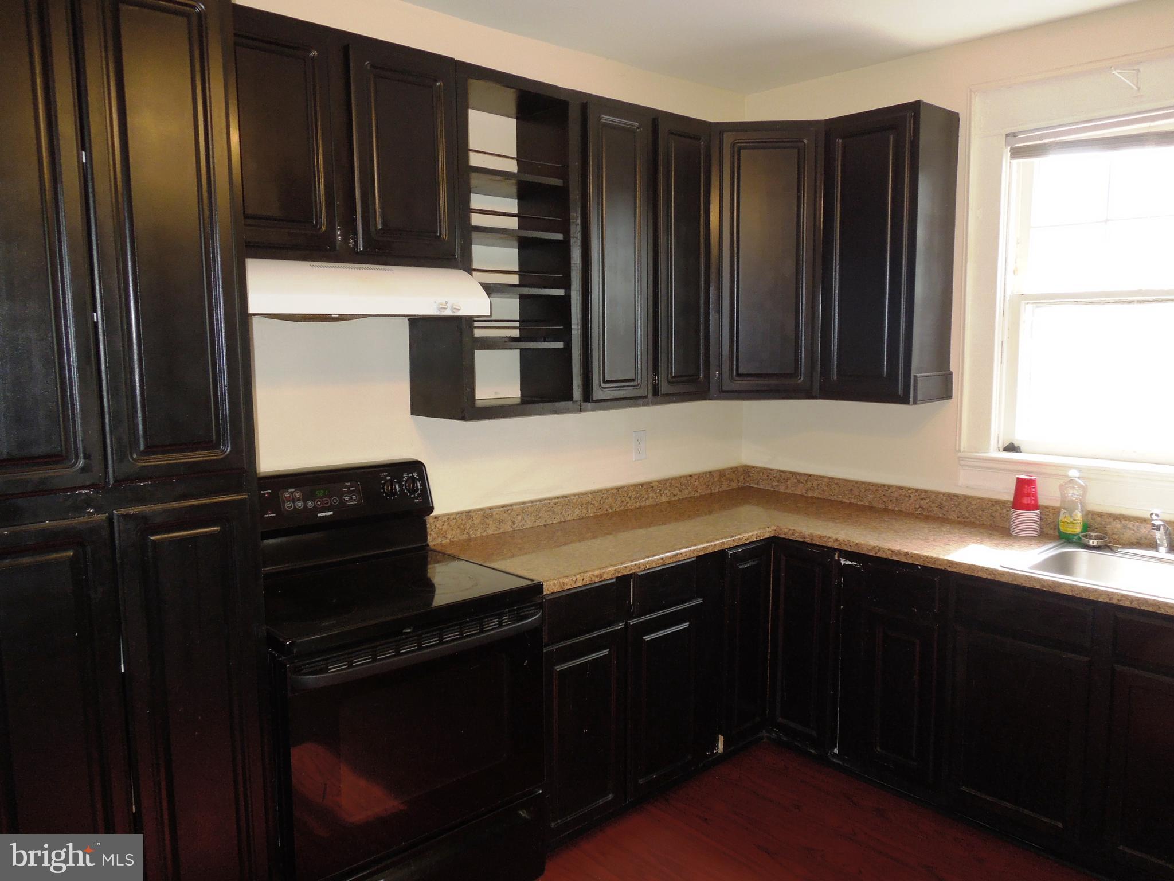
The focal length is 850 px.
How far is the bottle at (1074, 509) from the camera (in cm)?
290.1
